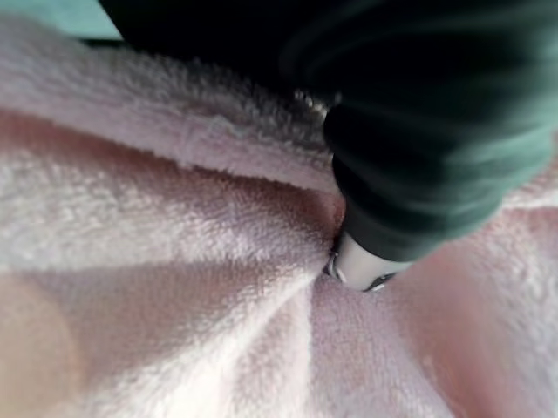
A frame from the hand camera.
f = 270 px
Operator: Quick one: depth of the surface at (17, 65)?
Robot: Depth: 77 mm.
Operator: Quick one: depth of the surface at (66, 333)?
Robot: Depth: 94 mm.
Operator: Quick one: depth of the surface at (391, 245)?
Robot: Depth: 79 mm.
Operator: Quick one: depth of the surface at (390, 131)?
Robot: Depth: 60 mm.
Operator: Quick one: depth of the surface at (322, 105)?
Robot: Depth: 79 mm.
